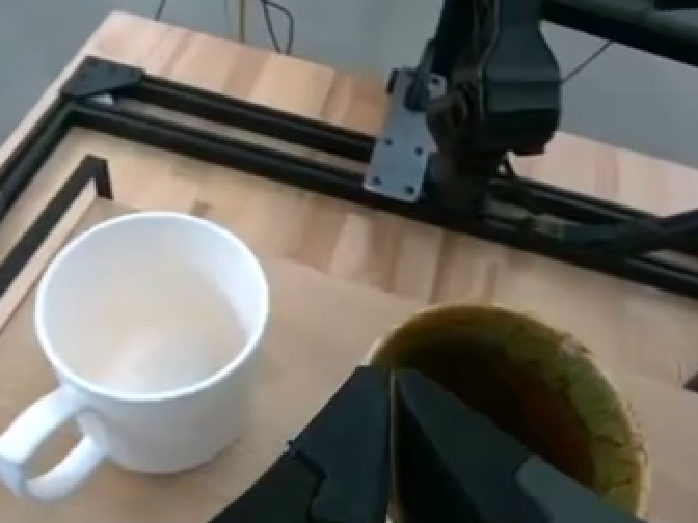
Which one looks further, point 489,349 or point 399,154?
point 399,154

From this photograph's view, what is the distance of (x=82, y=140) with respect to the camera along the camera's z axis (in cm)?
61.5

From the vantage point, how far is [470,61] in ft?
1.73

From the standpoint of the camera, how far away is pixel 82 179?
0.36m

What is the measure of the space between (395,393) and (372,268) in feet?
1.60

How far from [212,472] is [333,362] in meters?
0.08

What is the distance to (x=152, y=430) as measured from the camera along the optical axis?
24.7cm

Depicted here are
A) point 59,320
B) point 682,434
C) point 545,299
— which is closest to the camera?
point 59,320

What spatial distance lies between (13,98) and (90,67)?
1.36m

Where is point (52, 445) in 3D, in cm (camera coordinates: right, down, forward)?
(-13.6, 8.4, 30.1)

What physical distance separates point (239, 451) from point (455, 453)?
0.25 m

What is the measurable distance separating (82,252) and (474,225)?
1.373 feet

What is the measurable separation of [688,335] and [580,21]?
0.42 meters

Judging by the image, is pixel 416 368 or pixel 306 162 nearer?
pixel 416 368

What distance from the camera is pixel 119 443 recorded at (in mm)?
259

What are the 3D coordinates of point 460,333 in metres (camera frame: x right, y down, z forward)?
(0.040, 0.026, 0.246)

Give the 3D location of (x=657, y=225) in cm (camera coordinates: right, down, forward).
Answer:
(26.0, -3.0, 57.7)

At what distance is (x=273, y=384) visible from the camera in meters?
0.33

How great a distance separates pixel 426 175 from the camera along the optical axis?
2.054 feet

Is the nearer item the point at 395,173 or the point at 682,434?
the point at 682,434

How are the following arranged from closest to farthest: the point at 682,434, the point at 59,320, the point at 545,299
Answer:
1. the point at 59,320
2. the point at 682,434
3. the point at 545,299

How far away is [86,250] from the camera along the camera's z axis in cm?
25.9

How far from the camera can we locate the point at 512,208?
2.119ft
